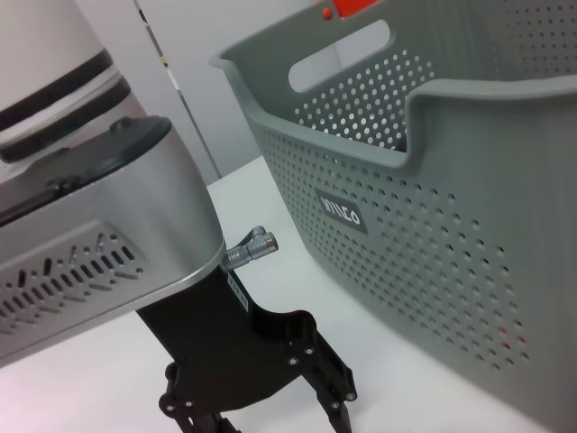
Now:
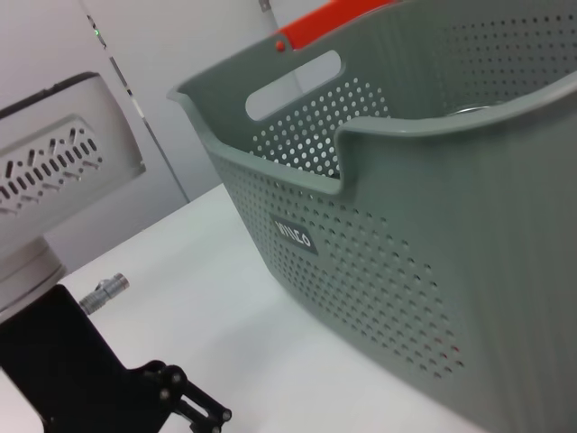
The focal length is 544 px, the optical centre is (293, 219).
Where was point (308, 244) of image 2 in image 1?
[357, 222]
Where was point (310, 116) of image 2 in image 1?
[355, 90]
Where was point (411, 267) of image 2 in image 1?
[479, 249]
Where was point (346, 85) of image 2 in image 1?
[394, 57]
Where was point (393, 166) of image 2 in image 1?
[472, 135]
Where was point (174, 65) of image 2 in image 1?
[211, 36]
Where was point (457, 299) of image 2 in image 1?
[532, 287]
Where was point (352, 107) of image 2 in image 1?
[399, 81]
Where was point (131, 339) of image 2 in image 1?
hidden
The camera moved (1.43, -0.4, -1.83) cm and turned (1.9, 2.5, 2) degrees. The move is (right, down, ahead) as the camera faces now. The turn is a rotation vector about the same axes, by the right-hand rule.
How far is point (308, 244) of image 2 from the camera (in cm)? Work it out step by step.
In image 1: (357, 222)
Lens distortion: small
Corrected for the turn = (357, 222) rotated by (-1.9, -2.5, -2) degrees = (333, 238)
Shift in x = 333 - 308 = 25 px
Pixels from centre = 333 - 293 = 40 px
Depth = (focal length * move right - pixels from centre * move ahead) / shift = (544 * 1.43 - 40 * (-1.83)) / 25 = (777.92 - (-73.2)) / 25 = 851.12 / 25 = 34.0 cm
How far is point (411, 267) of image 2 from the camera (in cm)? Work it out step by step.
In image 1: (479, 249)
Lens distortion: small
Corrected for the turn = (479, 249) rotated by (-1.9, -2.5, -2) degrees = (454, 261)
Shift in x = 454 - 411 = 43 px
Pixels from centre = 454 - 293 = 161 px
Depth = (focal length * move right - pixels from centre * move ahead) / shift = (544 * 1.43 - 161 * (-1.83)) / 43 = (777.92 - (-294.63)) / 43 = 1072.55 / 43 = 24.9 cm
